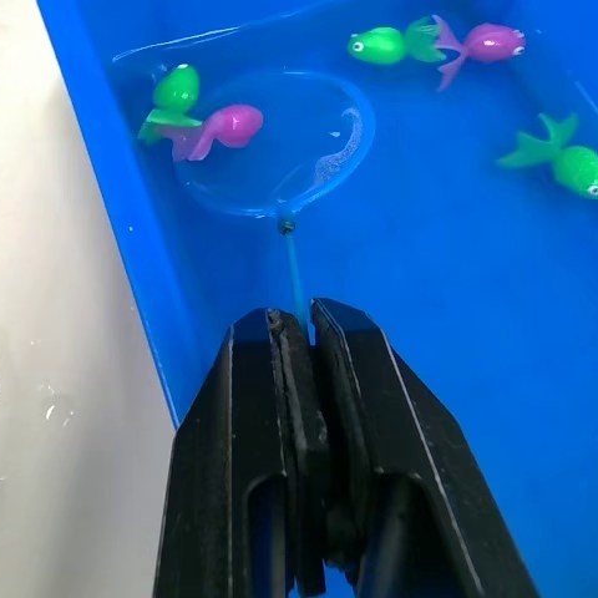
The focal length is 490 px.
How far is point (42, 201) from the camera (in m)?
0.217
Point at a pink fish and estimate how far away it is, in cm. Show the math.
Location: (233, 125)
Edges: (173, 145), (261, 119)
Apparent span = sqrt((261 - 173)^2 + (145 - 119)^2) = 92 px
Physical span: about 3.3 cm
Distance = focal length * physical span / apparent span = 490 * 3.3 / 92 = 17.6 cm
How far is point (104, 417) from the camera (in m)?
0.178
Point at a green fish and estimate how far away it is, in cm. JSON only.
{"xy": [579, 168], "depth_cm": 17.1}
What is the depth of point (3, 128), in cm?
23.6
